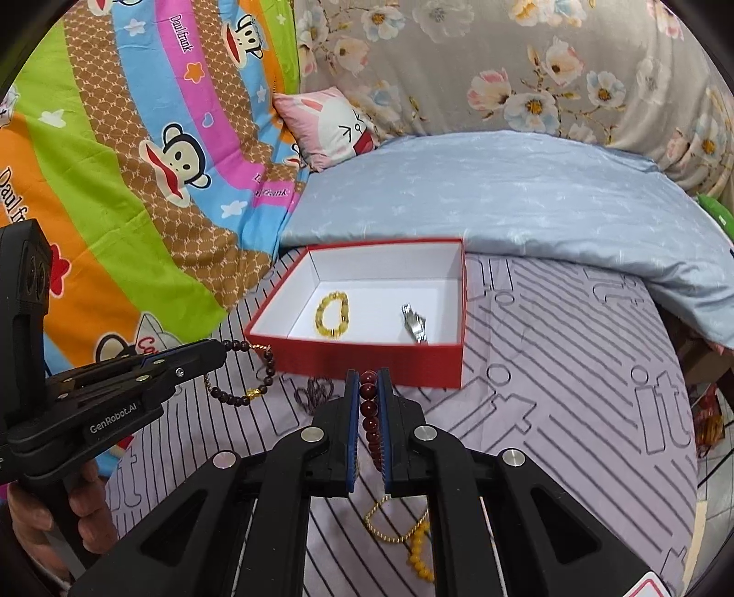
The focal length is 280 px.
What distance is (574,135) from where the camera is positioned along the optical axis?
0.725 metres

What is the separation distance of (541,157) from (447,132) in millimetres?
434

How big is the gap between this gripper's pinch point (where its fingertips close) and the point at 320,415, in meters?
0.041

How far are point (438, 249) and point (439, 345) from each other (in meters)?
0.180

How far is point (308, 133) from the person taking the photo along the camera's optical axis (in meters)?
0.838

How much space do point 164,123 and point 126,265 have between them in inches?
14.10

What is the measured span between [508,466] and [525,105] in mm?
1181

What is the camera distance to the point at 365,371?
0.271m

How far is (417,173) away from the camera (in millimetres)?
677

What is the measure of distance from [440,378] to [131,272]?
0.440 m

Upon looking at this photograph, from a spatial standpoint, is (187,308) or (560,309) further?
(187,308)

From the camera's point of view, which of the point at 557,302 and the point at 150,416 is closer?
the point at 150,416

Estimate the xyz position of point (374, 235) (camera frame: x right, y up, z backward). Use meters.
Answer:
(0.011, 0.124, -0.471)

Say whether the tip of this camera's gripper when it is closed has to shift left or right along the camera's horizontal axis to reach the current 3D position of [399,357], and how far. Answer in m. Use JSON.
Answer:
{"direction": "right", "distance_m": 0.026}

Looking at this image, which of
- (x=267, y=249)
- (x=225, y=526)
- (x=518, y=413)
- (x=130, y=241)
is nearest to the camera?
(x=225, y=526)

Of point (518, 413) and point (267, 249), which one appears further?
point (267, 249)

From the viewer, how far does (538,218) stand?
0.406 meters

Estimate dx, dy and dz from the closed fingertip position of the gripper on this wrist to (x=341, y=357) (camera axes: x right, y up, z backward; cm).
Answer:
(-2.7, -0.9, -13.7)

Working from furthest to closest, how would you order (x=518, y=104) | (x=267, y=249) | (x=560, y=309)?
1. (x=518, y=104)
2. (x=267, y=249)
3. (x=560, y=309)

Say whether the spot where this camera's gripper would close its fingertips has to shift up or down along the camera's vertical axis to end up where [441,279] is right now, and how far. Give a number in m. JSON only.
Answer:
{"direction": "up", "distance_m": 0.078}

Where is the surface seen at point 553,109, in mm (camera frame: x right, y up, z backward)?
(685, 742, -688)

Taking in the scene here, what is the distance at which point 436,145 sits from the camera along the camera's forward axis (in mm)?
883

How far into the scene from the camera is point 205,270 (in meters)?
0.483

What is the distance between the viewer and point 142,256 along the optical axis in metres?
0.345

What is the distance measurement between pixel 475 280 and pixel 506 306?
0.065 m

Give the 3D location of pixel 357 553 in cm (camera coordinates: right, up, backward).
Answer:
(-0.9, -19.3, -16.4)

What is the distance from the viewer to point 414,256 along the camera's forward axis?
1.246 feet
